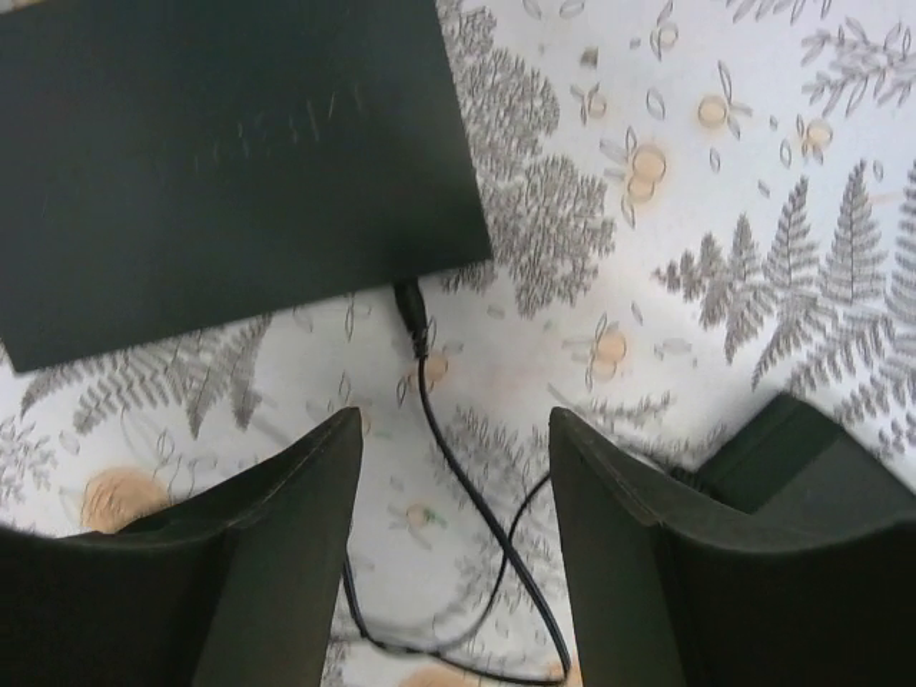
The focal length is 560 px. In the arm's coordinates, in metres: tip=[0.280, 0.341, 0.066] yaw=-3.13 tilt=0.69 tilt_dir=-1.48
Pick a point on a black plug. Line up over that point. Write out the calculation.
Black plug: at (408, 296)
Spot straight below the gripper: (464, 379)
Gap right in the image: about -0.018 m
Gap up in the image: about 0.029 m
Image right, in the arm's axes = (cos(yaw), sin(yaw)) = (cos(-3.13), sin(-3.13)) = (-1.000, -0.012)
Image up, in the arm's axes = (-sin(yaw), cos(yaw)) = (0.012, -1.000)
Move = gap right * image right + gap up * image up = -0.018 * (-1.000, -0.012) + 0.029 * (0.012, -1.000) = (0.018, -0.029) m
Goal = tip + move = (0.280, 0.341) + (0.018, -0.029) = (0.298, 0.312) m
Distance to move = sqrt(0.018^2 + (-0.029)^2) = 0.034 m
Lined up before the move (within 0.02 m)? 0.034 >= 0.02, so no
